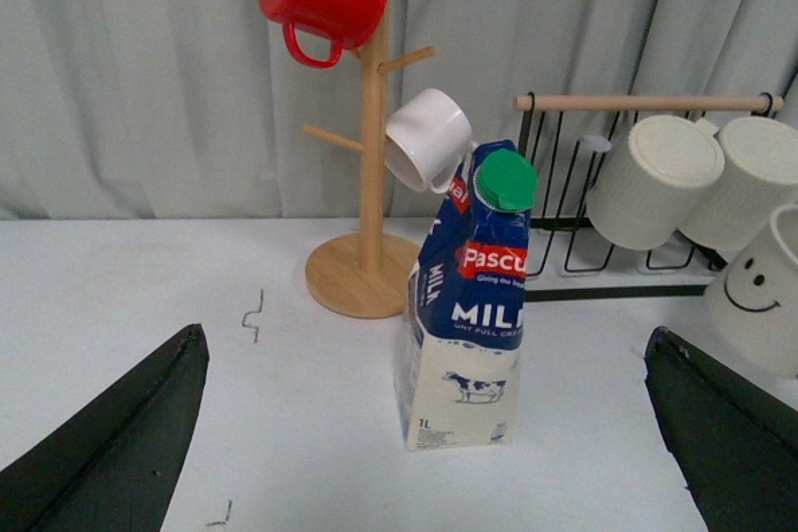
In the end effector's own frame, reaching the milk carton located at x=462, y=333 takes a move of 44 millimetres to the right, 135 millimetres down and 148 millimetres forward.
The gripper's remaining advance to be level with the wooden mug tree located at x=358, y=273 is 346 millimetres.
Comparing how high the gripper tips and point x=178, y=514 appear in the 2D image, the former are higher.
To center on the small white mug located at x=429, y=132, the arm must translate right.
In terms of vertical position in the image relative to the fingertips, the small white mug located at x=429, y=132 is further up.
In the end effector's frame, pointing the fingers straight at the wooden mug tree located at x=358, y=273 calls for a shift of 18 millimetres to the left and 237 millimetres down.
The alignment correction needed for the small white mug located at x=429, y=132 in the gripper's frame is 44 millimetres to the right and 96 millimetres down.
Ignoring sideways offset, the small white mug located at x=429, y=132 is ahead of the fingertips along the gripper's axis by 354 millimetres.
